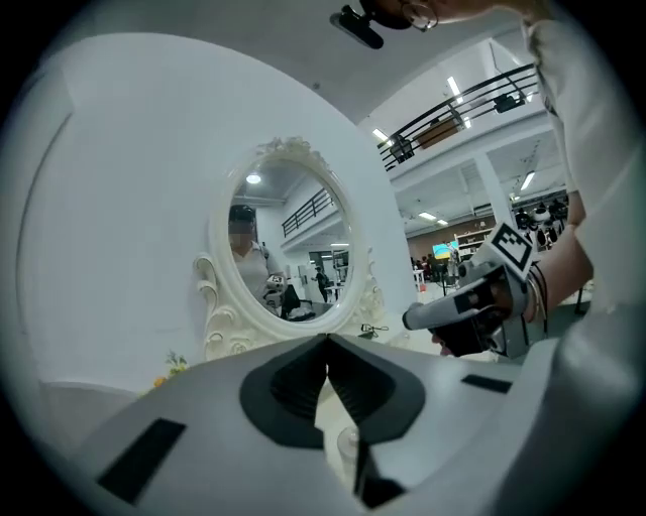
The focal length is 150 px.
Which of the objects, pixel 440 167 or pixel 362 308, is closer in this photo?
pixel 362 308

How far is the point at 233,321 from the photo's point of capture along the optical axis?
1.002 ft

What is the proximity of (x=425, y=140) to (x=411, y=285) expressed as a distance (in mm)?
3112

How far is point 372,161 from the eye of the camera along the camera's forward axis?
91.7 cm

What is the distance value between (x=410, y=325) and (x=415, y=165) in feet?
10.139

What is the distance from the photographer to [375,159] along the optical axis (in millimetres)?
964

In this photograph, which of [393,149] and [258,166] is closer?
[258,166]

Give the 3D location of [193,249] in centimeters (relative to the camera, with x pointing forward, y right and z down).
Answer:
(29.4, -30.4, -2.0)

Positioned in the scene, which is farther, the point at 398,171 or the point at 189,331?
the point at 398,171

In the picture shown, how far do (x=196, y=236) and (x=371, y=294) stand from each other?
611mm

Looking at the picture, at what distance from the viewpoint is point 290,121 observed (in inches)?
20.70

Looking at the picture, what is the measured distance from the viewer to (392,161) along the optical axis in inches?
105.28

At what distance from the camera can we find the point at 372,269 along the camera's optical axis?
0.632m

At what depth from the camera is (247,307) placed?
1.071 feet

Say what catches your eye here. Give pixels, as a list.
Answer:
- bottle (348, 442)

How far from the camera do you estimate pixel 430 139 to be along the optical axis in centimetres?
204.9

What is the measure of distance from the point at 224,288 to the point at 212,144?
443mm

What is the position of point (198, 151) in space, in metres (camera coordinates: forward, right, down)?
(0.320, -0.370, -0.317)
